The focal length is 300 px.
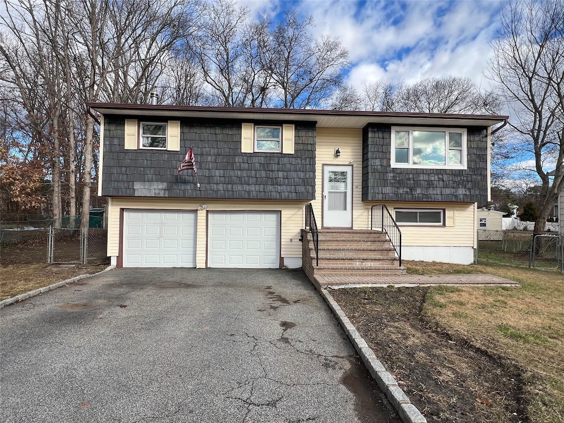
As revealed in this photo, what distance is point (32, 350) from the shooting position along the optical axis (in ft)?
12.3

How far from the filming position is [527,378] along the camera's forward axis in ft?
9.75

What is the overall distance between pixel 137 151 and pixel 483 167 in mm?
10981

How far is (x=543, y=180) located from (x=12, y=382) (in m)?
22.1

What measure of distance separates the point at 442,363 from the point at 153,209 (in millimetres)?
8964

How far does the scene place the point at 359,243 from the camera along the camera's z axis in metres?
8.66

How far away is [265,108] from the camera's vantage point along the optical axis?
9117mm

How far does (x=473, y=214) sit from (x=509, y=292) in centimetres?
457

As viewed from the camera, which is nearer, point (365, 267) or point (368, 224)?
point (365, 267)

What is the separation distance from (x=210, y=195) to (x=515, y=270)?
9.88 meters

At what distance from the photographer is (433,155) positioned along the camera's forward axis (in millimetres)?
9945

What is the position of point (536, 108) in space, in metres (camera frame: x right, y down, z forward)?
(13.22, -5.33, 15.81)

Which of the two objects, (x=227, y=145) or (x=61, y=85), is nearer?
(x=227, y=145)

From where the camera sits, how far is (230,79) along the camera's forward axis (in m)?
23.7

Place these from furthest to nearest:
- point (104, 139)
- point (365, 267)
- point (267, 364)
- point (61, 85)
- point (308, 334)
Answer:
point (61, 85)
point (104, 139)
point (365, 267)
point (308, 334)
point (267, 364)

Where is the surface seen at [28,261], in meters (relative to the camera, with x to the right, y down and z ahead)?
(-8.41, 1.67, 10.10)

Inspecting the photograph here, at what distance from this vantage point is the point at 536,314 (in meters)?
5.01

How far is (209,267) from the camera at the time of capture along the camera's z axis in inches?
390

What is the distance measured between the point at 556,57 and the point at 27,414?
21.0 metres

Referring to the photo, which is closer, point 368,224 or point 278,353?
point 278,353

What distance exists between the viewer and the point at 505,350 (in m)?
3.61

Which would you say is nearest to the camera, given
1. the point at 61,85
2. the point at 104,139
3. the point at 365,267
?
the point at 365,267

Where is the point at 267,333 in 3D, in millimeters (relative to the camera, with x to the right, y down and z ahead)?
(-210, 1758, 4391)
